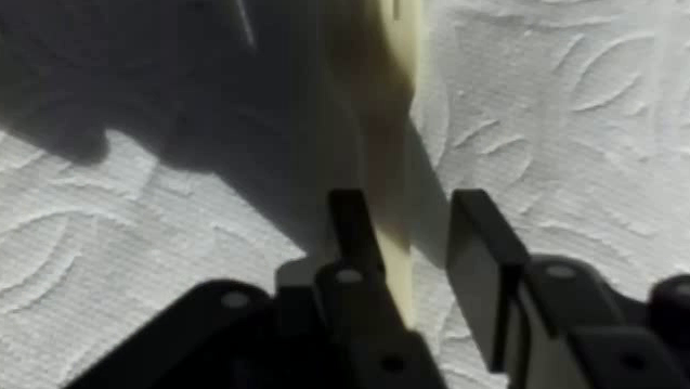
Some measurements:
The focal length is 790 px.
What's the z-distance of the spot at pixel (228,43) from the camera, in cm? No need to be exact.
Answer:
18 centimeters
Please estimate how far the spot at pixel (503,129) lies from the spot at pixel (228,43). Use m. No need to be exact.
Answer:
0.07 meters
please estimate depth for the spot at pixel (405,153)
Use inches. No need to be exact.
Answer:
7 inches
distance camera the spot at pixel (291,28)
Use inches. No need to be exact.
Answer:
7 inches
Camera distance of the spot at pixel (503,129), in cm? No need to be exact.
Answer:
19 centimeters
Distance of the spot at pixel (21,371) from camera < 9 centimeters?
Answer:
no
